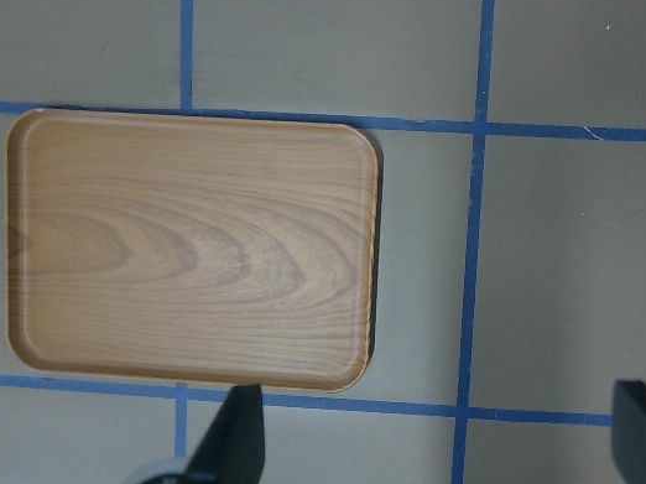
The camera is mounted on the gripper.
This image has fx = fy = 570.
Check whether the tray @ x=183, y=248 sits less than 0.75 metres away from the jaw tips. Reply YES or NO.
YES

